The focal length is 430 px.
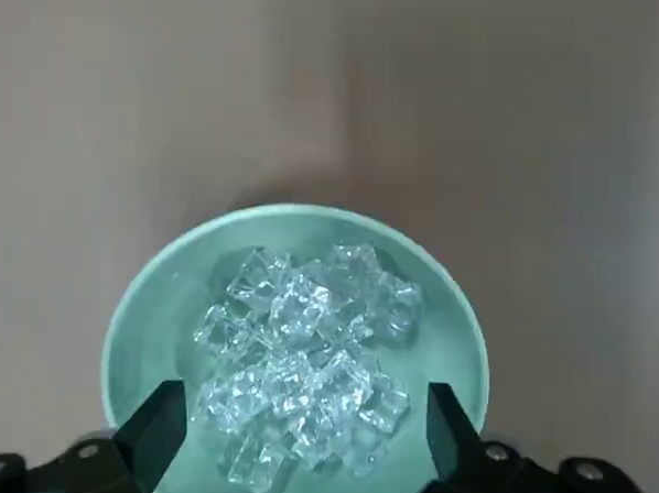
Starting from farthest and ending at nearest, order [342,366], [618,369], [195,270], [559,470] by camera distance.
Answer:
[618,369] → [342,366] → [195,270] → [559,470]

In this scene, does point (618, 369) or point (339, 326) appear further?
point (618, 369)

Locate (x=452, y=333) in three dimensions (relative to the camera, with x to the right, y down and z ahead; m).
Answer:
(0.044, 0.032, 0.154)

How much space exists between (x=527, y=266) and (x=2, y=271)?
0.24 meters

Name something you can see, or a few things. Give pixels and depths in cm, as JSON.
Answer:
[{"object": "pale green bowl", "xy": [142, 313], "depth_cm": 15.0}]

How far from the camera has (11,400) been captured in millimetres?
206

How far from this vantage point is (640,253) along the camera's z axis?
196 millimetres

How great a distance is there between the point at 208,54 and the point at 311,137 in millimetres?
54

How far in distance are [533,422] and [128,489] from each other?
200 mm

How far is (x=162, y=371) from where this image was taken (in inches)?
6.70

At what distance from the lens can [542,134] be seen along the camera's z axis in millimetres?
185

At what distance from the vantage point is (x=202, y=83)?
0.18 metres

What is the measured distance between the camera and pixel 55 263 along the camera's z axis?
193 mm

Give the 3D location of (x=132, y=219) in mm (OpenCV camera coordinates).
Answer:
(-87, -12, 190)

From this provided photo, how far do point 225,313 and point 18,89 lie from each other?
0.13 metres

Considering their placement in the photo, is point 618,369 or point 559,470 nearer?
point 559,470

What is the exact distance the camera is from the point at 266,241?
164mm

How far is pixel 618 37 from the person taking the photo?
0.18 metres
